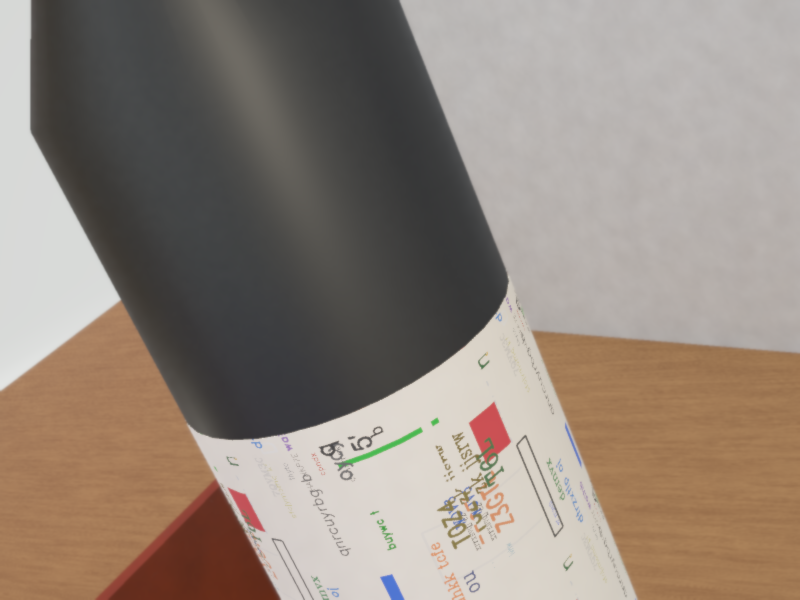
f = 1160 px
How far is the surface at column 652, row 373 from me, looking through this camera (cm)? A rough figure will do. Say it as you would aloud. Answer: Three hundred thirty-three centimetres.
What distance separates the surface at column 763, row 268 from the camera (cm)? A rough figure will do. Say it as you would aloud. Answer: Three hundred five centimetres.
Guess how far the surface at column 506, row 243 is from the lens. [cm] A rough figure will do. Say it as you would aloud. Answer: Three hundred seventy-four centimetres.
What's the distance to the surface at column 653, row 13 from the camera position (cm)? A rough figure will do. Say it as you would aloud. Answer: Two hundred eighty-seven centimetres.
